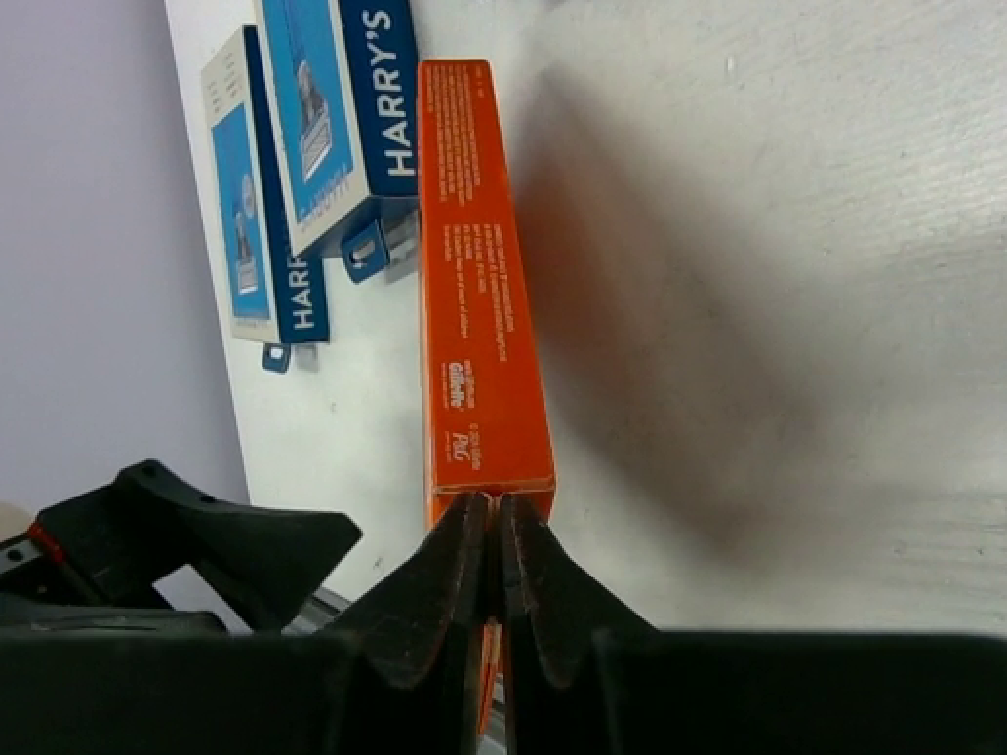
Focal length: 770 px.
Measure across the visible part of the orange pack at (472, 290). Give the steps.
True size: about 2.4 cm
Edge pixels: (422, 294), (523, 288)
Size in the image = sqrt((523 - 422)^2 + (294 - 288)^2) = 101 px
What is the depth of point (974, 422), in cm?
16.6
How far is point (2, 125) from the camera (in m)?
0.703
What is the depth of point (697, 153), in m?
0.219
